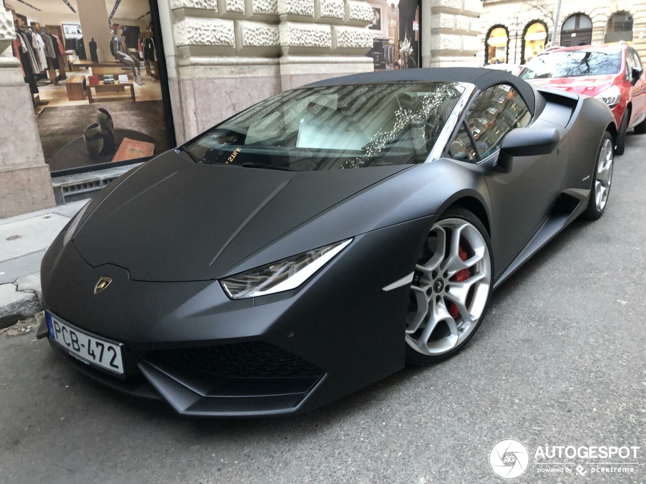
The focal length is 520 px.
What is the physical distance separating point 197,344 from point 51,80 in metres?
4.95

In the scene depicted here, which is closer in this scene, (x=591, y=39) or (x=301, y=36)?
(x=301, y=36)

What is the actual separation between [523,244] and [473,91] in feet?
2.81

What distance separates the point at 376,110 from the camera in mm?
2525

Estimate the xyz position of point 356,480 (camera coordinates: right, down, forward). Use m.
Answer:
(0.10, 0.72, 1.58)

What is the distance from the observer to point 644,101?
792 cm

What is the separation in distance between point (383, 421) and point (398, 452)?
16cm

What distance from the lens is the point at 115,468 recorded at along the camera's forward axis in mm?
1669

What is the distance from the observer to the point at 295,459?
1.69m

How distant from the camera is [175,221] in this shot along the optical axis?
1988mm

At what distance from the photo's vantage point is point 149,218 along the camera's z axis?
6.77ft

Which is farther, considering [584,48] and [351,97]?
[584,48]

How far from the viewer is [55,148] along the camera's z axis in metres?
5.43

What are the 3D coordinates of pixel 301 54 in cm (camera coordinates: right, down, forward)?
(-29, -256, 716)

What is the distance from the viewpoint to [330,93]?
9.39 ft

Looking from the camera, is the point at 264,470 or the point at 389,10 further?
the point at 389,10

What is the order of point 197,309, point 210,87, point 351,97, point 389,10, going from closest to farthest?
1. point 197,309
2. point 351,97
3. point 210,87
4. point 389,10

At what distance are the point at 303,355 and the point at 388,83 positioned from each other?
167cm

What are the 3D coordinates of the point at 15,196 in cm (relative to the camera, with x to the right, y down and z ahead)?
(-268, -40, 457)

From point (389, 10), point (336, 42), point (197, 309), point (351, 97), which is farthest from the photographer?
point (389, 10)

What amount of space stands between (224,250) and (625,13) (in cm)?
3659

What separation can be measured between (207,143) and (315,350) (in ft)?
5.14

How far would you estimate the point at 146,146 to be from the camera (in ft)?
20.9
